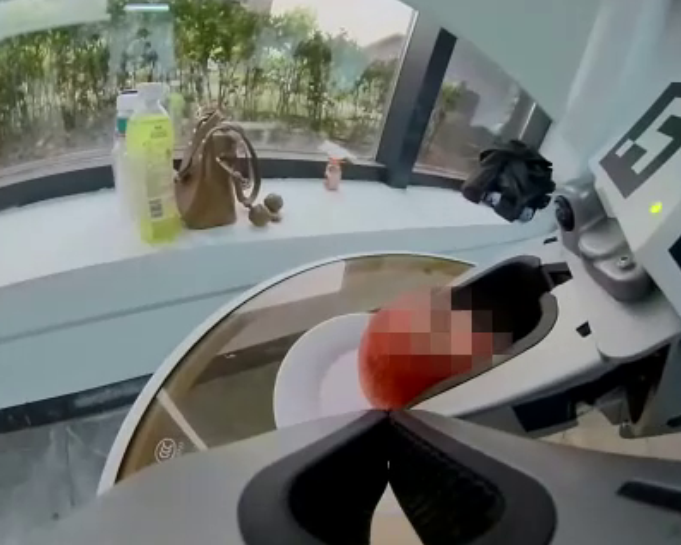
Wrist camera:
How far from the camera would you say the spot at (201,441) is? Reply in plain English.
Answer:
The distance between the lens and the spot at (201,441) is 13.8 cm.
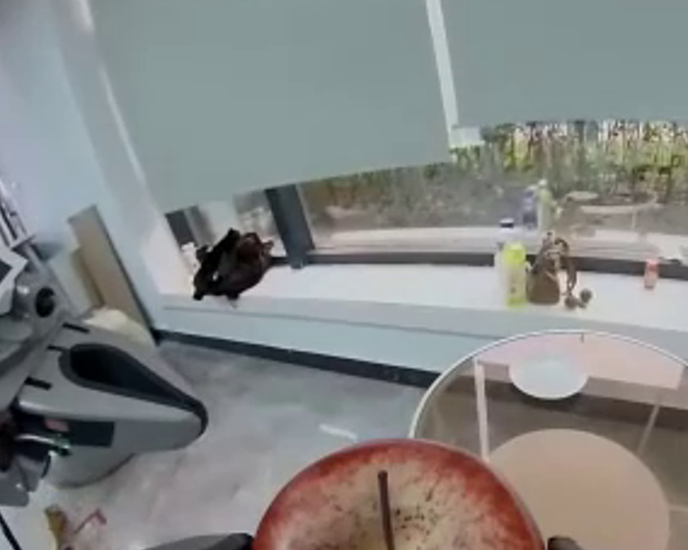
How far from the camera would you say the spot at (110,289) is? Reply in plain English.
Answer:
The distance between the lens and the spot at (110,289) is 270.8 cm.
